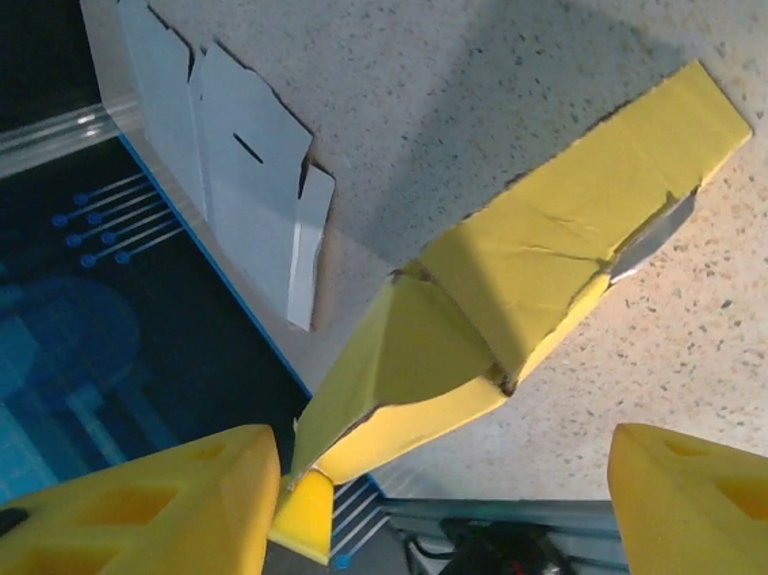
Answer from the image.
> would 30 centimetres of forward travel leave the gripper short of the white sheets
Yes
> how far should the hand go to the side and up or down to be in front of the box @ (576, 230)
It needs 3.2 centimetres right and 2.2 centimetres up.
> Left or right: which way must the jaws travel to line up with the white sheets?
Left, judging by the image.
